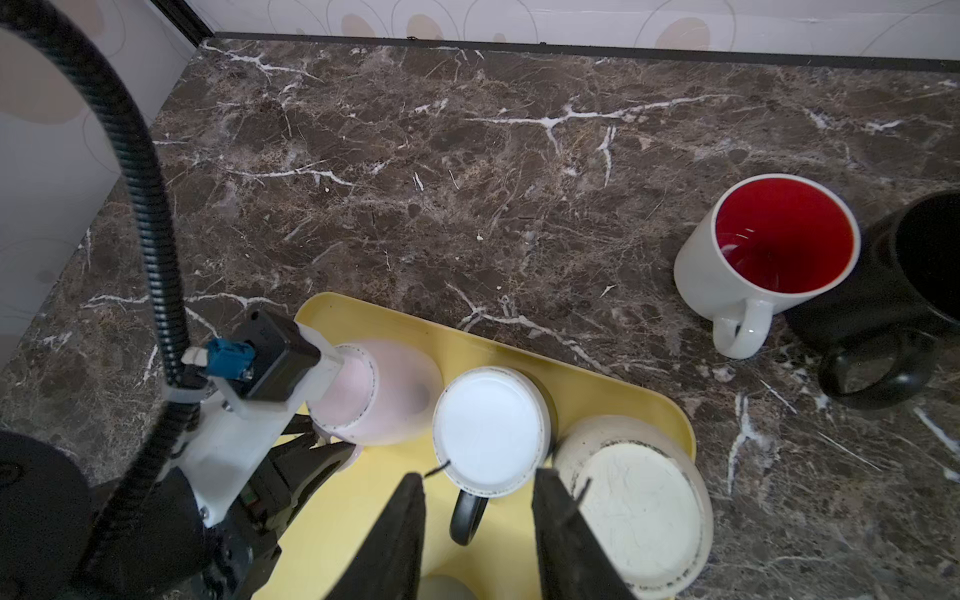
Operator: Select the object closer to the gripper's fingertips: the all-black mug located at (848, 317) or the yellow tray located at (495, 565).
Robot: The yellow tray
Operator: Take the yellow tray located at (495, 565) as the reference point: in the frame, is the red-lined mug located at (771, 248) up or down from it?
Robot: Up
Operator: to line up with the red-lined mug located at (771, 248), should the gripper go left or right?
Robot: Right
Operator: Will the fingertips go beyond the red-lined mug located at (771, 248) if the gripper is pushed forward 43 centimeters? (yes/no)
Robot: Yes
